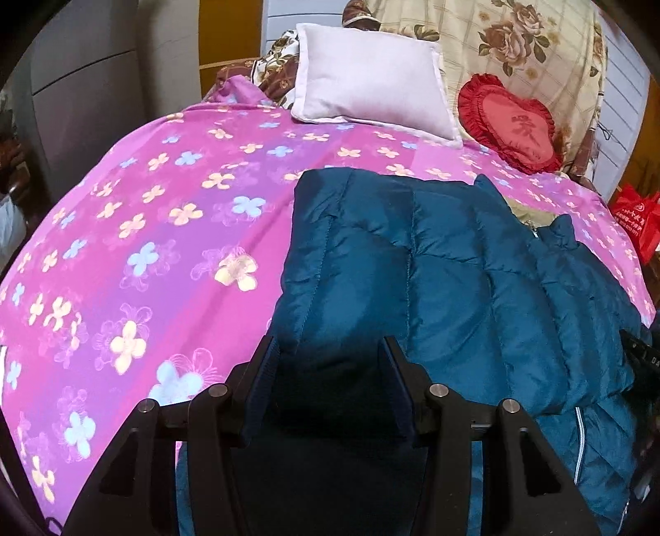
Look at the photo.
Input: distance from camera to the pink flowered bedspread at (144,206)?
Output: Relative to the camera, the pink flowered bedspread at (144,206) sits at a depth of 24.4 cm.
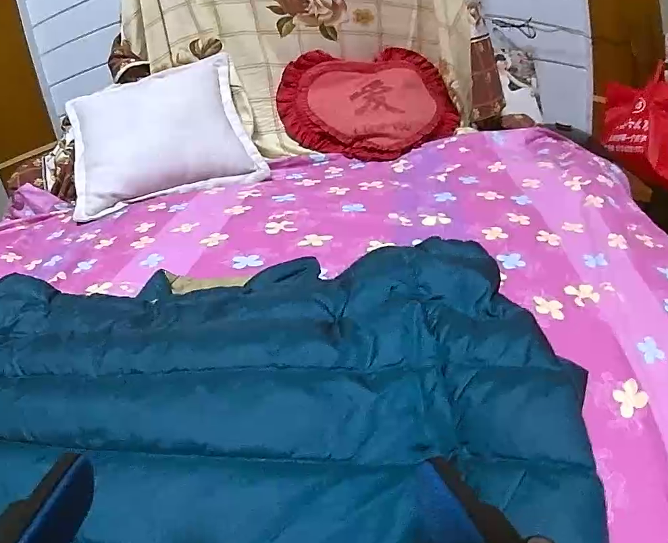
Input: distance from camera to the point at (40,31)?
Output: Relative to the camera, the point at (40,31) sits at a depth of 94.8 cm.
